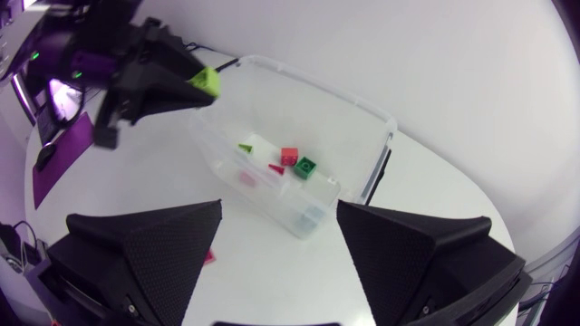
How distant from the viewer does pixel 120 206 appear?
1.043 ft

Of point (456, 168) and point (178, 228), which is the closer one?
point (178, 228)

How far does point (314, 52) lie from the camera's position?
0.537 m

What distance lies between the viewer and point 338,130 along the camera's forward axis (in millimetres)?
326

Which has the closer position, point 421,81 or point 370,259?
point 370,259

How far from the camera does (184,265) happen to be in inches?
2.58

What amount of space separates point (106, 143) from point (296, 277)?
0.992 ft

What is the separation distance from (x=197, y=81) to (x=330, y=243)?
12.14 inches

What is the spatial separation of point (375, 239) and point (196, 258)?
75mm

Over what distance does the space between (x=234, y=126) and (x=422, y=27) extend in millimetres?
474

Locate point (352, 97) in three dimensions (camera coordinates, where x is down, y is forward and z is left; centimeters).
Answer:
(-8.1, 28.2, -10.3)

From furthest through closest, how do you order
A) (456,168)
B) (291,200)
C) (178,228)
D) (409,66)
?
(456,168) → (409,66) → (291,200) → (178,228)

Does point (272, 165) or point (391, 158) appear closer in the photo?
point (272, 165)

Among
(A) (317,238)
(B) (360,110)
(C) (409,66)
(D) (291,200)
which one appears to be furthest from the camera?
(C) (409,66)

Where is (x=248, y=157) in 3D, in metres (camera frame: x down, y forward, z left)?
(0.004, 0.200, 0.032)

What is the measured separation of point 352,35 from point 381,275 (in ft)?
1.743

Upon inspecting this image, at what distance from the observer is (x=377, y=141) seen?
284 mm

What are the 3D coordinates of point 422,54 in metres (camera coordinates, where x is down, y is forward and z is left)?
(-0.228, 0.358, -0.329)

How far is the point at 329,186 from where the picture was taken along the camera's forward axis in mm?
389

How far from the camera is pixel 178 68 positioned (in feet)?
0.591

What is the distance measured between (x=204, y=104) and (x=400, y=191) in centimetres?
40.9

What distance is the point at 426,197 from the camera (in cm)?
37.7

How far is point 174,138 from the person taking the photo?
1.458ft
